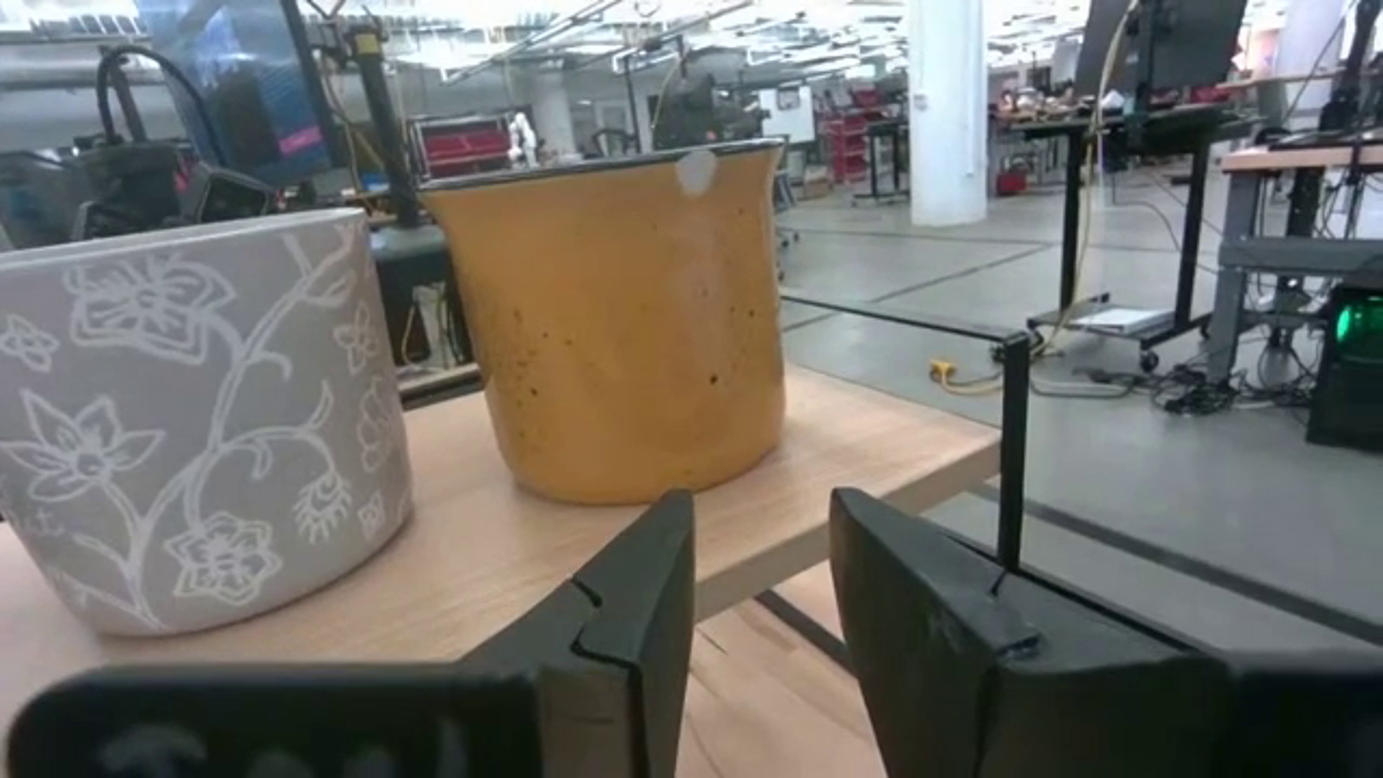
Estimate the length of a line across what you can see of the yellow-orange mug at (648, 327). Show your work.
True size ≈ 9.3 cm
Opposite edges: (473, 350), (779, 311)
Size in the image = √((779 − 473)² + (350 − 311)²) = 308 px
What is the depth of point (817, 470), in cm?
21.8
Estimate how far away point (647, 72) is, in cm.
530.7
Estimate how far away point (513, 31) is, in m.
5.058
